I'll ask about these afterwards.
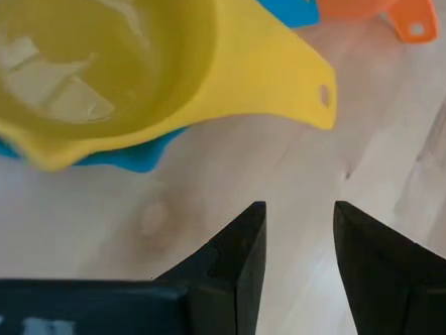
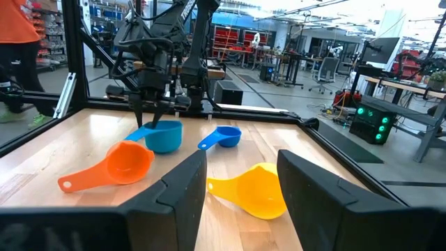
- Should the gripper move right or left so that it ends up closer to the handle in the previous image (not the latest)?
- right
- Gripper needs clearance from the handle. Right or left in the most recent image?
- right
